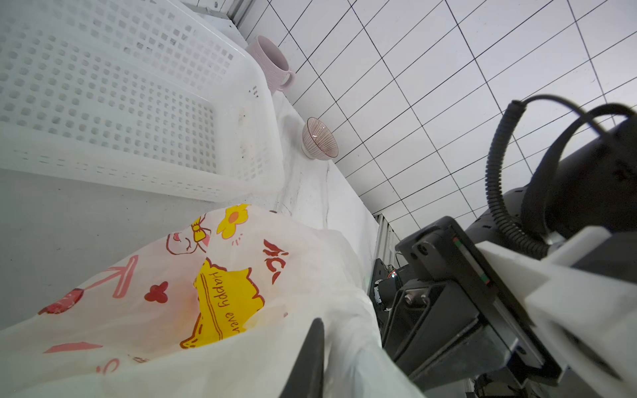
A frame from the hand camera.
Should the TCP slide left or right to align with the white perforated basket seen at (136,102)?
Easy: left.

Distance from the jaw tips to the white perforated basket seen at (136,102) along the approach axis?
27.0 centimetres along the approach axis.

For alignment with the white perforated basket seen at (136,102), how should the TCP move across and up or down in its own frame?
It's 26.7 centimetres to the left and 6.1 centimetres up.

